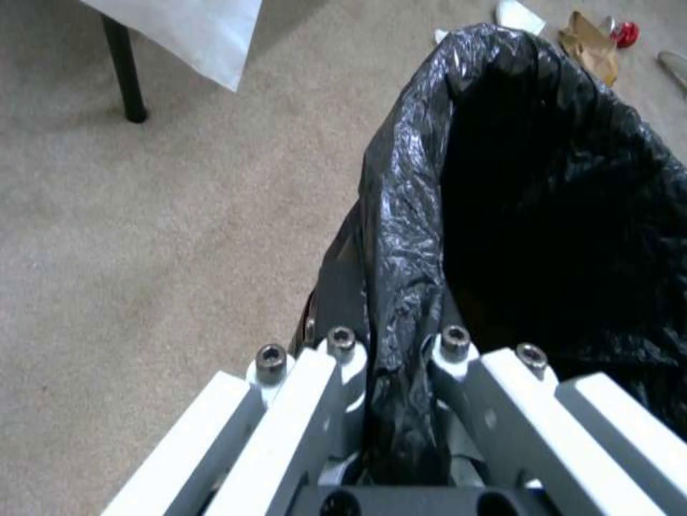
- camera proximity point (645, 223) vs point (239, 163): point (645, 223)
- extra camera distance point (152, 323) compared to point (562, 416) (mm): 361
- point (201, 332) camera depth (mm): 440
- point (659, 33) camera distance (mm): 1252
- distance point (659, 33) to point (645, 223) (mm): 1535
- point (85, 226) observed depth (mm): 443
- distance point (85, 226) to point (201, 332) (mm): 180
